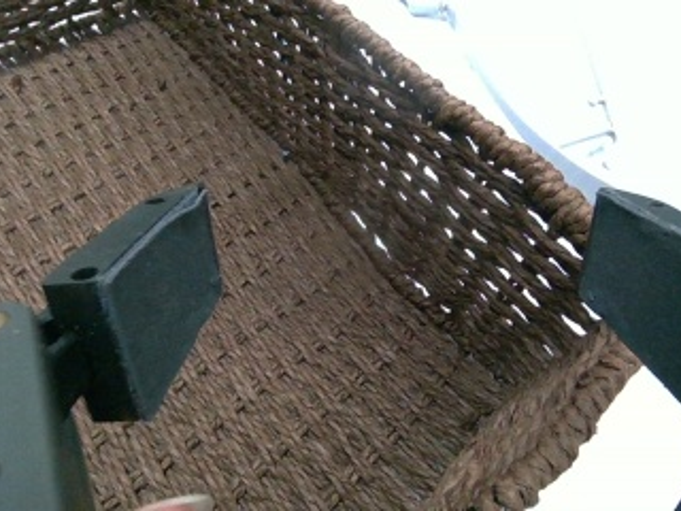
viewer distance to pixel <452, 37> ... 366 millimetres
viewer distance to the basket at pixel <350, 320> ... 234 millimetres
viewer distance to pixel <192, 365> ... 220 millimetres
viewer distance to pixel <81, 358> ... 70 millimetres
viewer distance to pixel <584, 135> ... 314 millimetres
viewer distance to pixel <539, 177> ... 135 millimetres
